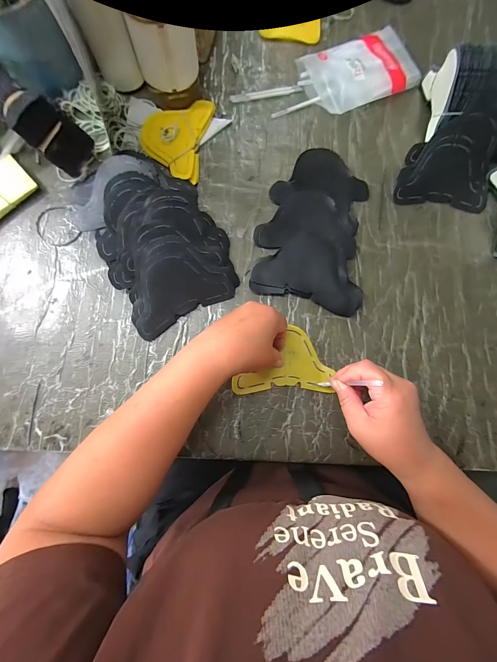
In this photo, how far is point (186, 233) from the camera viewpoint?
0.352 meters

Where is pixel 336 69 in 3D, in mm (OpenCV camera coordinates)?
(131, -391, 404)

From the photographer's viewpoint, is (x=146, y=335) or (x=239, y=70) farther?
(x=239, y=70)

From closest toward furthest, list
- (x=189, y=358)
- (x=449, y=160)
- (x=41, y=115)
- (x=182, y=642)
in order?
(x=182, y=642), (x=189, y=358), (x=41, y=115), (x=449, y=160)

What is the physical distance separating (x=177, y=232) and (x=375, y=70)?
390mm

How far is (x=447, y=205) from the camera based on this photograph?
403mm

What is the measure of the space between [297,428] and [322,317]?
0.150 meters

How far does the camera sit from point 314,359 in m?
0.357

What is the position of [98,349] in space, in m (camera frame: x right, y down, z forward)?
(-0.195, 0.025, 0.352)

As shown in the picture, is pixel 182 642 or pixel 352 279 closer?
pixel 182 642

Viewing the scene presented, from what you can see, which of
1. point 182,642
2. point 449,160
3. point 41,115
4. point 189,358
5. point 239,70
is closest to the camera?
point 182,642

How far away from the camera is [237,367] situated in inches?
10.44

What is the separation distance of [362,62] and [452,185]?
227 millimetres

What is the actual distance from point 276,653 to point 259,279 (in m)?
0.331

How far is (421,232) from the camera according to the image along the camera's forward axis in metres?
0.394

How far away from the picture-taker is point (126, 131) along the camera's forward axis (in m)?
0.402

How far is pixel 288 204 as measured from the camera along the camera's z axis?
0.387 metres

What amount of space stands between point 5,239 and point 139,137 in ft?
0.775

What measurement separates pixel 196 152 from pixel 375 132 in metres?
0.276

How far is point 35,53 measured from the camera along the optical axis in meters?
0.344

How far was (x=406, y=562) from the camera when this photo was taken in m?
0.196

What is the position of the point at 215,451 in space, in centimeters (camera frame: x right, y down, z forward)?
(-4.0, 15.0, 33.5)

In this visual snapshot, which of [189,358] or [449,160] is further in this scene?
[449,160]
